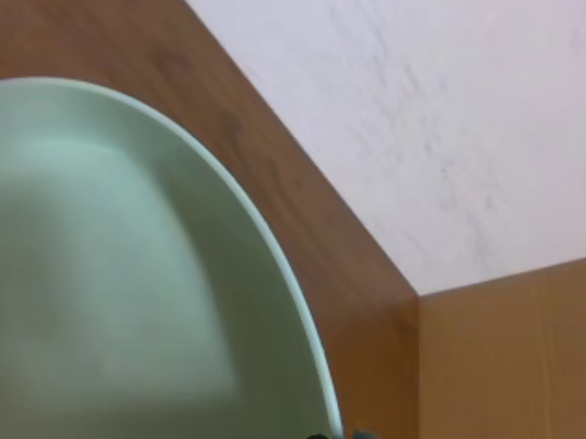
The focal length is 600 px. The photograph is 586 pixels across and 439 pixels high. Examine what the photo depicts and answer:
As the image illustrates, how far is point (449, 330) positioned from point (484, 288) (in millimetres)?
84

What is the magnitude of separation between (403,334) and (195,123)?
456 millimetres

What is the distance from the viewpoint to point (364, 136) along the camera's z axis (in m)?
0.71

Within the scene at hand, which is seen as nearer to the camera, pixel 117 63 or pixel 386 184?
pixel 117 63

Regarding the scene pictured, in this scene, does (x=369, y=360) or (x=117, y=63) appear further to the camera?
(x=369, y=360)

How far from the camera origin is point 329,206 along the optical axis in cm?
75.2

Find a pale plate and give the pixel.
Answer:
(15, 356)

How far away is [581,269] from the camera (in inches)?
31.86

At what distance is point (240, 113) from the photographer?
24.61 inches

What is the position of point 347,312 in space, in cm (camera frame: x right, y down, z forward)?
(6.7, 11.1, 71.1)

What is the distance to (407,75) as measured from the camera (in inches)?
25.19

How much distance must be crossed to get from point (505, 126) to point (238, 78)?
302 millimetres

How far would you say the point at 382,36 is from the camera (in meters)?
0.61

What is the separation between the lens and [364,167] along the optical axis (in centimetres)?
74.8

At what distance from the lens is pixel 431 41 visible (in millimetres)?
606

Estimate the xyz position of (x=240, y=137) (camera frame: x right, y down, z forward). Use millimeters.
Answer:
(-51, -80, 611)

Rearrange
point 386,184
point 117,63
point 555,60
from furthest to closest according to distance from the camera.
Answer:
point 386,184, point 555,60, point 117,63

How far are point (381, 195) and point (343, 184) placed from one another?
0.169 ft
